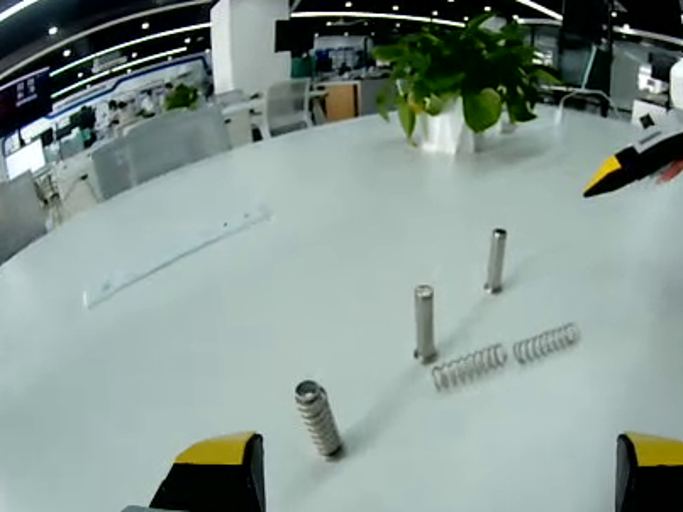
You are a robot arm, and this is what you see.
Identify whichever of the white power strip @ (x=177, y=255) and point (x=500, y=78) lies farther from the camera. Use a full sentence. Between the white power strip @ (x=177, y=255) and point (x=500, y=78), the greater distance from the camera belongs to point (x=500, y=78).
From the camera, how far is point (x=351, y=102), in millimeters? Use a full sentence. The camera sees point (x=351, y=102) at a depth of 4472 millimeters.
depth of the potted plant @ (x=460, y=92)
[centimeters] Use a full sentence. From where the picture was taken, the potted plant @ (x=460, y=92) is about 57.4 centimeters away.
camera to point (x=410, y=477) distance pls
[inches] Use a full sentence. Looking through the camera, point (x=410, y=477) is about 6.5 inches away.
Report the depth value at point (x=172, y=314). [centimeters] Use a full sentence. Point (x=172, y=314) appears at a camera distance of 33.8 centimeters.
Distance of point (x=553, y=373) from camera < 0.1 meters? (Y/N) N
